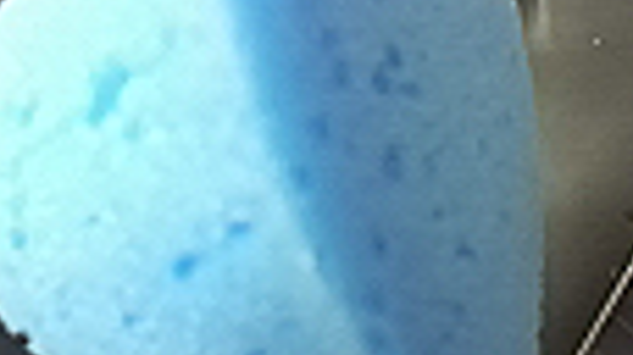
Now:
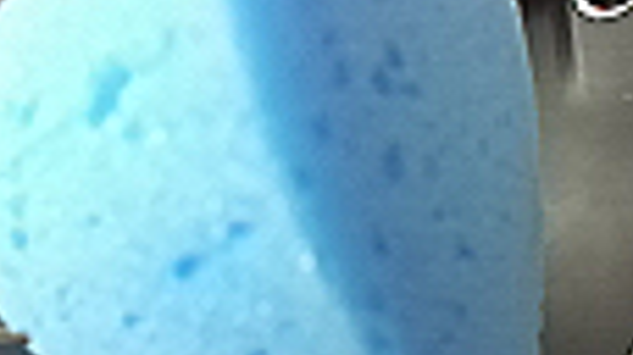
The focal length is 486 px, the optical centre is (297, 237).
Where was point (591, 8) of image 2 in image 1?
out of view
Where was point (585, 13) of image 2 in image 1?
out of view
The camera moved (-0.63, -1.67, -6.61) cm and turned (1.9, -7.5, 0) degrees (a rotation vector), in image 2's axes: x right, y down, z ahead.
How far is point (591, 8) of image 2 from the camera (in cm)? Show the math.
In image 1: out of view, so can't triangulate
Depth by eye ≈ 40.3 cm
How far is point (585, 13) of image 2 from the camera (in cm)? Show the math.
In image 1: out of view, so can't triangulate
Depth by eye ≈ 40.6 cm
